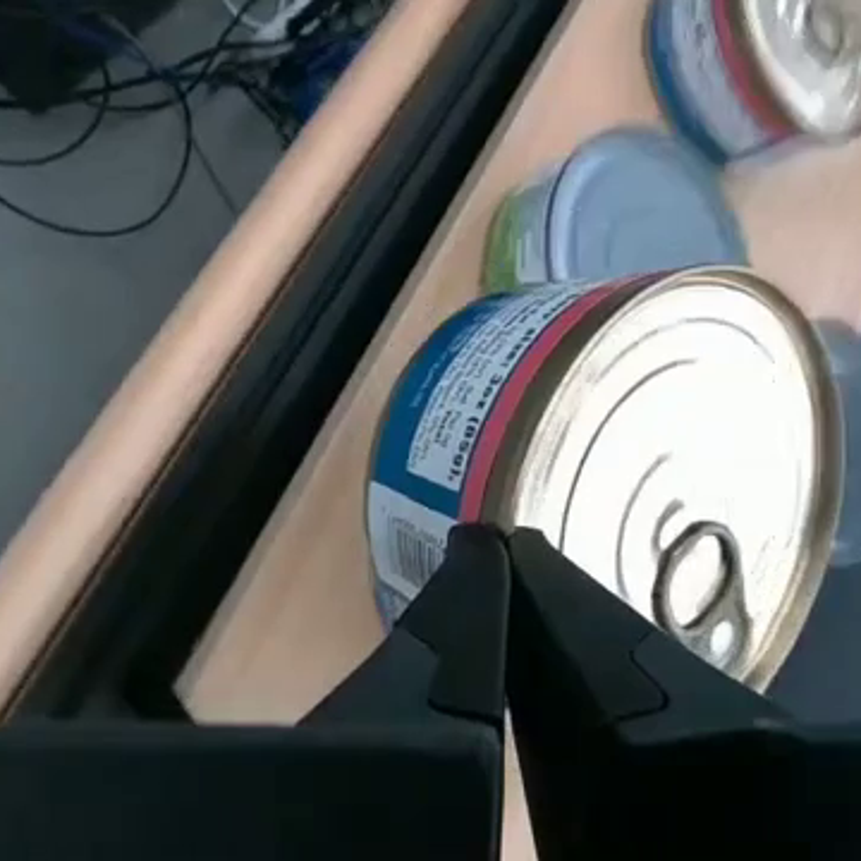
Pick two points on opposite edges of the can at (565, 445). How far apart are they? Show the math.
Actual size: about 8.7 cm
Edges: (386, 413), (838, 495)
Size in the image = sqrt((838 - 386)^2 + (495 - 413)^2) = 459 px
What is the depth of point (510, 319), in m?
0.13
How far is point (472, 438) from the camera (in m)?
0.12
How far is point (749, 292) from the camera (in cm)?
12.9
